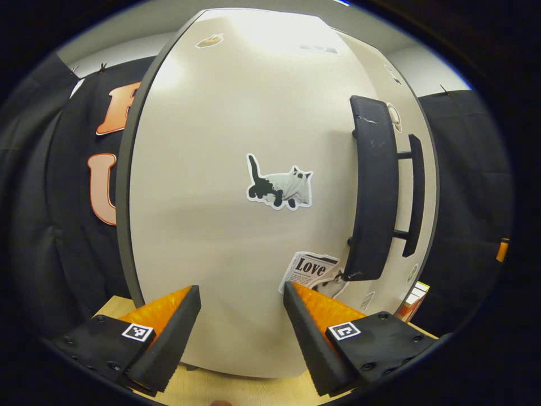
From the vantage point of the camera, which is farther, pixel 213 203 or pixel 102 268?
pixel 102 268

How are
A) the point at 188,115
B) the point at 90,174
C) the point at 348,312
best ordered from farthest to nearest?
1. the point at 90,174
2. the point at 188,115
3. the point at 348,312

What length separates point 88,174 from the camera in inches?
15.98

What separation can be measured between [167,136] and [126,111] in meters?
0.65

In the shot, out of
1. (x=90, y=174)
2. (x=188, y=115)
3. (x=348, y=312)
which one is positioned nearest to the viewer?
(x=348, y=312)

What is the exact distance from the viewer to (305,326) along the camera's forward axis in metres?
0.08

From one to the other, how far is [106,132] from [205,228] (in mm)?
708

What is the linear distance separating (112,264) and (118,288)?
0.15 meters

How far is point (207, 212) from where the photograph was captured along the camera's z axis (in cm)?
13.5

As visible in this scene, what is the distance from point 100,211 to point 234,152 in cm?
67.3

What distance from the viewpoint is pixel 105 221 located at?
0.46 m

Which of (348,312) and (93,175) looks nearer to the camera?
(348,312)

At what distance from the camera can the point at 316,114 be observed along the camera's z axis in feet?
0.46

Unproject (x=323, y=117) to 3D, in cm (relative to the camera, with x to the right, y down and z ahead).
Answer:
(5.1, -8.6, 14.1)

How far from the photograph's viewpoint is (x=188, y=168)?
130mm

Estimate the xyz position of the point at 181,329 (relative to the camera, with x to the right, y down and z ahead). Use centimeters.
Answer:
(-5.1, 9.0, 7.6)

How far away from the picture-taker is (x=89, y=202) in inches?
16.76

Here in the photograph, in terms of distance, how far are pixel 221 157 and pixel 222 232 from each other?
0.223 ft

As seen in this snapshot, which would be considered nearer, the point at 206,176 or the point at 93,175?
the point at 206,176

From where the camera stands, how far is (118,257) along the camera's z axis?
0.49m

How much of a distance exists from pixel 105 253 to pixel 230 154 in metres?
0.76

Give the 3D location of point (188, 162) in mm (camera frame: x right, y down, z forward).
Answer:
(-64, -37, 130)

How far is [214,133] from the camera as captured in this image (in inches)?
5.16
